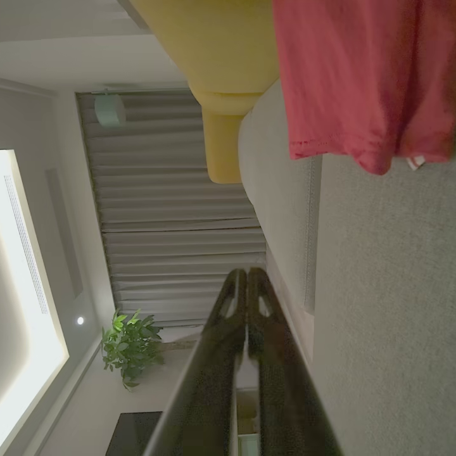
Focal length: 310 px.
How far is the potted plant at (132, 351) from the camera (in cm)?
337.9
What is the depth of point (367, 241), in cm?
23.9
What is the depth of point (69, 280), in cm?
364.3
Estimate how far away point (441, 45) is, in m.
0.137
